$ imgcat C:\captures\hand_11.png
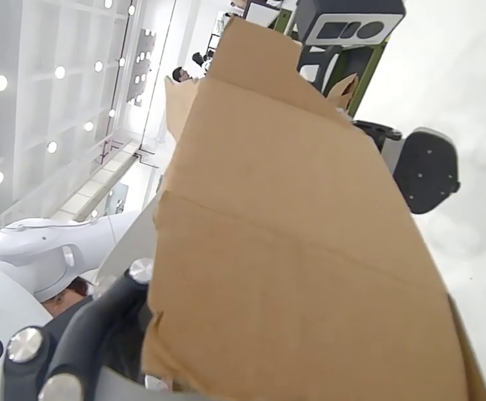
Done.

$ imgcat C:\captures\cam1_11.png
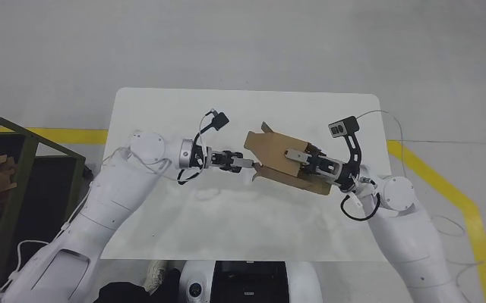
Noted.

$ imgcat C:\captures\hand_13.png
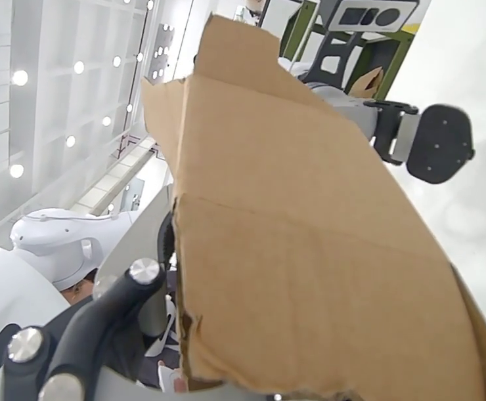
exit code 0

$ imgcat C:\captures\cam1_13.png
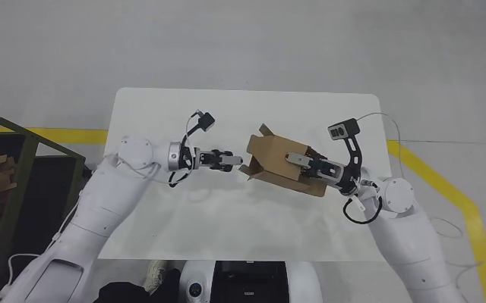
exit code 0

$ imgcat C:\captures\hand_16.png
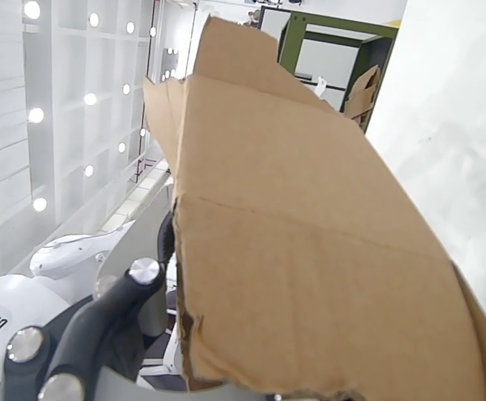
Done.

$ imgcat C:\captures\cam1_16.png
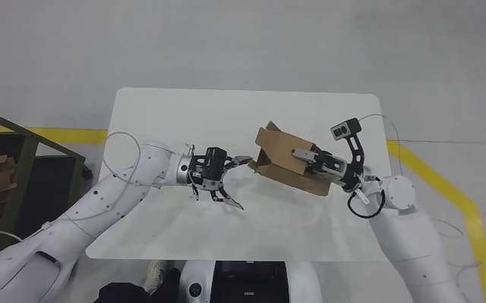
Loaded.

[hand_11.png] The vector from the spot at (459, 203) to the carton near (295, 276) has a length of 14.5 in.
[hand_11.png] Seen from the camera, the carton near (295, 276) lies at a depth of 3.1 in.
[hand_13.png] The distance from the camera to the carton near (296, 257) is 3.2 in.
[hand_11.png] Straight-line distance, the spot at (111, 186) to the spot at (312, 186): 271.7 in.
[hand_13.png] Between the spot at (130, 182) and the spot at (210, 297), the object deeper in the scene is the spot at (130, 182).
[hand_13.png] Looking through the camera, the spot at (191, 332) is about 2.5 in away.
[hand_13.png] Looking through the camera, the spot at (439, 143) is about 9.8 in away.
